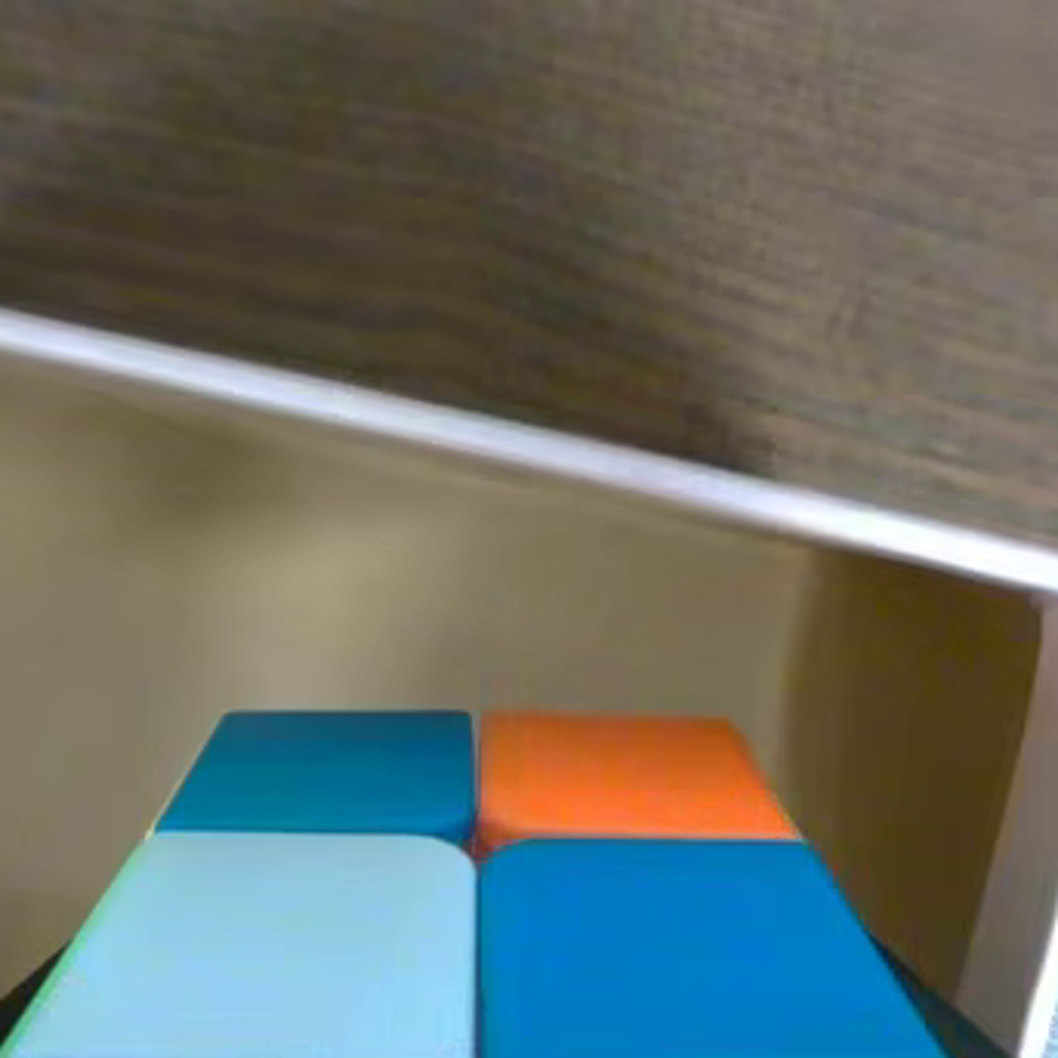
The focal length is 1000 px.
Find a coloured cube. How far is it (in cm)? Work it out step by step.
Position in the image: (689, 988)
Edges: (482, 974), (889, 974)
Size in pixels = 889 - 482 = 407 px
Real size ≈ 2.7 cm
Depth = focal length × real size / size in pixels = 1000 × 2.7 / 407 = 6.6 cm
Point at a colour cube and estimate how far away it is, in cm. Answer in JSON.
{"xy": [313, 970], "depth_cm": 6.5}
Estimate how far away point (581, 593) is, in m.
0.181
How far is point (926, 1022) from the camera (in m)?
0.064
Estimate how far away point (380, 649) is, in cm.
18.3
